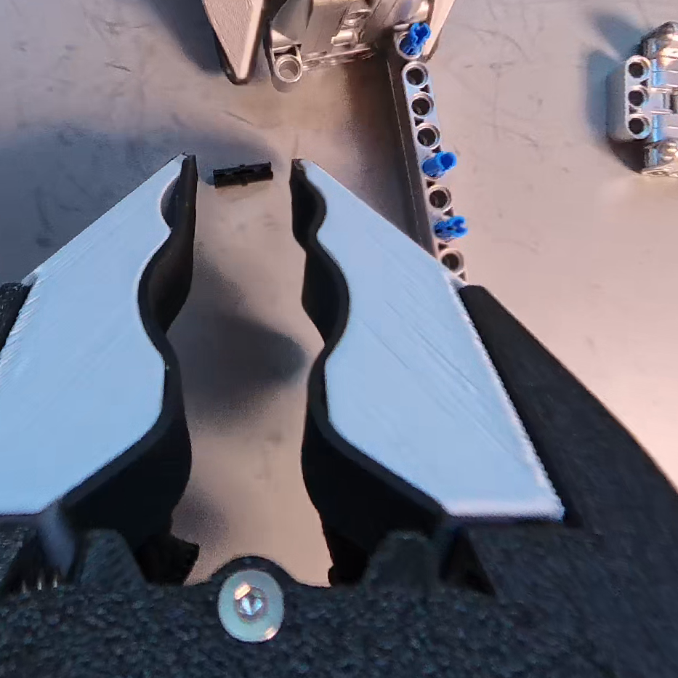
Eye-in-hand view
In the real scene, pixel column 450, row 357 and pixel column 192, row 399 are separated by 87 millimetres, point to point.
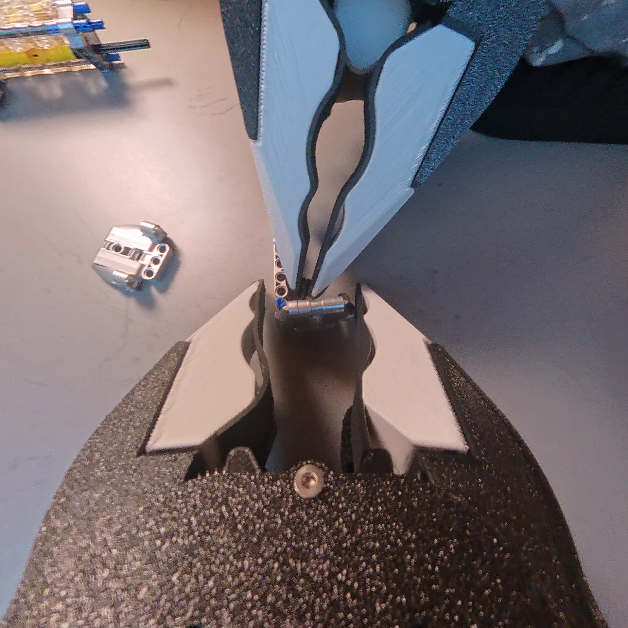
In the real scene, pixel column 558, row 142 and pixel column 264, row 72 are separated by 227 millimetres, point to point.
